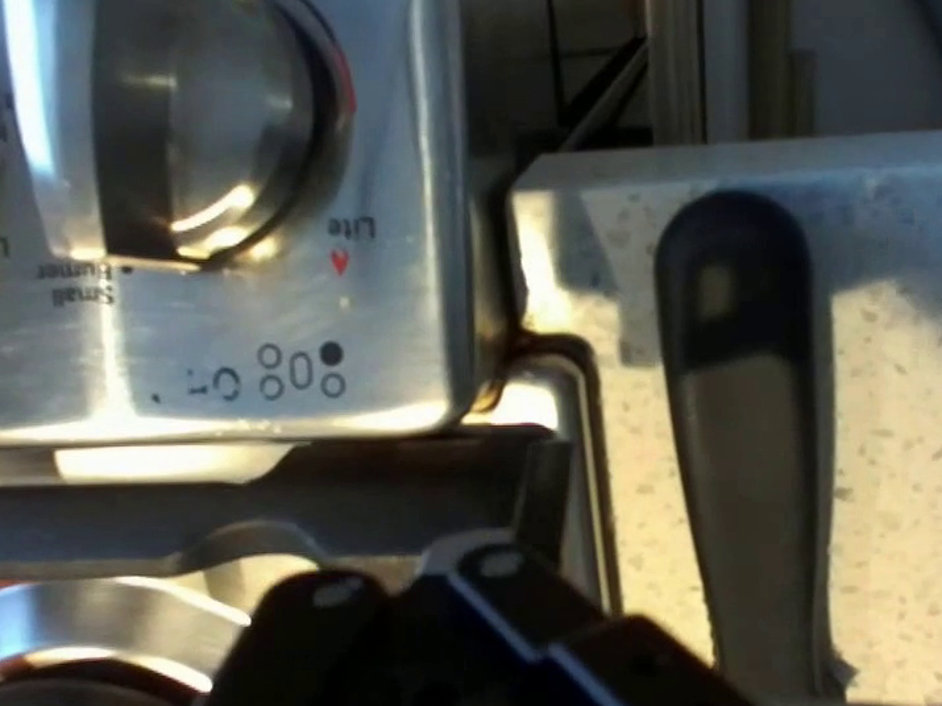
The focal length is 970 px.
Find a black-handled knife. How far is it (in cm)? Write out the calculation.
Pixel: (737, 335)
Edge pixels: (678, 453), (820, 442)
Size in pixels = √((820 - 678)² + (453 - 442)²) = 142 px
Actual size ≈ 2.8 cm
Depth = focal length · actual size / size in pixels = 970 · 2.8 / 142 = 19.1 cm
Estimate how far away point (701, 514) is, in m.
0.199
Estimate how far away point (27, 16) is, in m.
0.140
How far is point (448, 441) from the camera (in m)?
0.192
